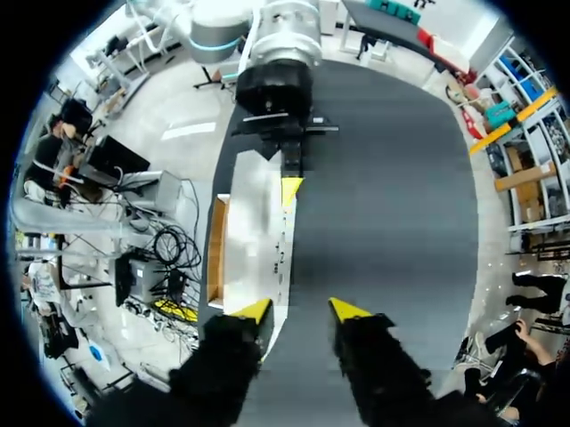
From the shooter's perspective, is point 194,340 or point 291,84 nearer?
point 291,84

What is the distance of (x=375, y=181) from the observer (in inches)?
14.01

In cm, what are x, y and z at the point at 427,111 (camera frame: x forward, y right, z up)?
(38.9, 39.9, 36.2)

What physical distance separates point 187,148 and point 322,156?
1.32m

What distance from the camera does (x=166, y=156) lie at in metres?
1.17

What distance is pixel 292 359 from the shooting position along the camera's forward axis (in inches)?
12.24

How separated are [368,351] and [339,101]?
49.4 cm

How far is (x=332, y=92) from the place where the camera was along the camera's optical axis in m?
0.39

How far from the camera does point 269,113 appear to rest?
188mm

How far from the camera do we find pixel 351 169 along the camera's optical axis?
14.11 inches

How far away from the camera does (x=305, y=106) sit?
17.1 centimetres

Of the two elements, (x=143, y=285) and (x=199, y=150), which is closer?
(x=143, y=285)

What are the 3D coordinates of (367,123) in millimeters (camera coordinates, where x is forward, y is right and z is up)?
(374, 166, 252)

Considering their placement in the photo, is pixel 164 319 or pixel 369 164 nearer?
pixel 369 164

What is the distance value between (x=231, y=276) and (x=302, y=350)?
28.4cm

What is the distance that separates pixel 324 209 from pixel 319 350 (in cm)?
28.1

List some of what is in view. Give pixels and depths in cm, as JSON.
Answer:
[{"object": "box", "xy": [254, 234], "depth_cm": 15.7}]

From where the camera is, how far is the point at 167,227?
0.96 metres
